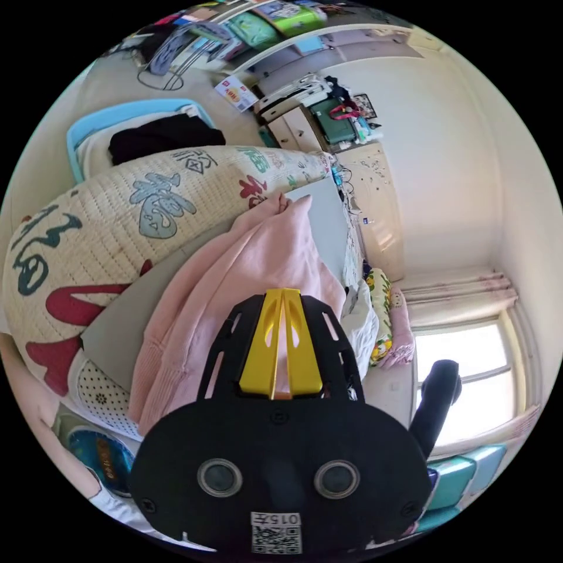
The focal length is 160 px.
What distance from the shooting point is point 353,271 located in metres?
1.27

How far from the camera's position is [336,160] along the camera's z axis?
1511 mm

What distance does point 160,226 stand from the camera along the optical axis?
14.9 centimetres

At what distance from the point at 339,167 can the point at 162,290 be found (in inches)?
72.37

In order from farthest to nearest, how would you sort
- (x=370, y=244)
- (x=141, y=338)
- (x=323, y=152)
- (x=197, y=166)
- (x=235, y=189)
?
(x=370, y=244)
(x=323, y=152)
(x=235, y=189)
(x=197, y=166)
(x=141, y=338)

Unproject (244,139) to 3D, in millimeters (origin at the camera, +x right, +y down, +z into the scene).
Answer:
(-334, -1271, 1072)

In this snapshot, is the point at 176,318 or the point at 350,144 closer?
the point at 176,318

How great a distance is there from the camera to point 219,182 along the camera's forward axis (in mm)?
233

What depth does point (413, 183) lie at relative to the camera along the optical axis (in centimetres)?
143.2

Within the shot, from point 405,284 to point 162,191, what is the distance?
291.6cm

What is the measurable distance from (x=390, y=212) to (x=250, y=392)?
247.8 cm

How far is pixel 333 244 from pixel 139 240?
76.9cm

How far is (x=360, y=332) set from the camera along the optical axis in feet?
2.25

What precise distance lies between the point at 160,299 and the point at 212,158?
10.22 inches

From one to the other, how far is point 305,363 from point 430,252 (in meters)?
2.93

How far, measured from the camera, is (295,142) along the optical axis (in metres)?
1.24

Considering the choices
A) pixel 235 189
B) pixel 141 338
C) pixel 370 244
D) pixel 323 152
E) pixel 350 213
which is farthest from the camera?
pixel 370 244

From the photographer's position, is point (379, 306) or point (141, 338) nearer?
point (141, 338)

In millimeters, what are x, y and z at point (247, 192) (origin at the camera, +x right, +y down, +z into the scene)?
(-71, -187, 294)

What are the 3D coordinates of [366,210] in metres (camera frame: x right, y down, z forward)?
(1.097, -1.001, 1.883)

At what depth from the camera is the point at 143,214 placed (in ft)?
0.43

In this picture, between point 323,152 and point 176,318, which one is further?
point 323,152

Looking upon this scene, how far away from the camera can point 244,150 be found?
313 mm
